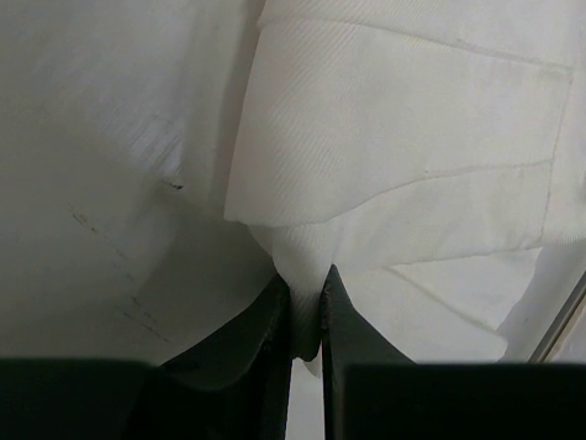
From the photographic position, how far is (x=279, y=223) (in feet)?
0.427

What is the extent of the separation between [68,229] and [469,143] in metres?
0.134

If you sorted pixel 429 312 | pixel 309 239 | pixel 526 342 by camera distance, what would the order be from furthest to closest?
pixel 526 342
pixel 429 312
pixel 309 239

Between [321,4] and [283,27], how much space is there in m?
0.012

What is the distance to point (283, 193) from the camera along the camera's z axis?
0.418 ft

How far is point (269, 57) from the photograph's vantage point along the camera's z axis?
0.386ft

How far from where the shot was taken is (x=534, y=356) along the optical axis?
320 mm

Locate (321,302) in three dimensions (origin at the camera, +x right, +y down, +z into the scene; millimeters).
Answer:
(7, 19, 110)

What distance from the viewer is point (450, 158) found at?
0.169 meters

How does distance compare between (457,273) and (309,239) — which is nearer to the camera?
(309,239)

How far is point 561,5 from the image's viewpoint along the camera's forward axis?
182 millimetres

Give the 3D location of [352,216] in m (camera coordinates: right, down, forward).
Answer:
(0.018, -0.001, 0.148)

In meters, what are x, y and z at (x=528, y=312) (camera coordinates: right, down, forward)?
(0.143, 0.056, 0.284)

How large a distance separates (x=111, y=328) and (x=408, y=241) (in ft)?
0.325

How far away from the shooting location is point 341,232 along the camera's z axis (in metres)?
0.147

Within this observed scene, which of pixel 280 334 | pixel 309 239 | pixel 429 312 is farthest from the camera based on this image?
pixel 429 312

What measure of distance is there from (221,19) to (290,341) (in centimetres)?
7.2

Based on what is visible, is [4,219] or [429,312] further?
[429,312]

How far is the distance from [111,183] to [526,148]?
0.164 meters

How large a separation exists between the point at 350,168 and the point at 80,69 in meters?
0.074

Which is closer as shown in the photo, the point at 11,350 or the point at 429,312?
the point at 11,350

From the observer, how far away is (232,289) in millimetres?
138

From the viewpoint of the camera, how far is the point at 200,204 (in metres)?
0.122
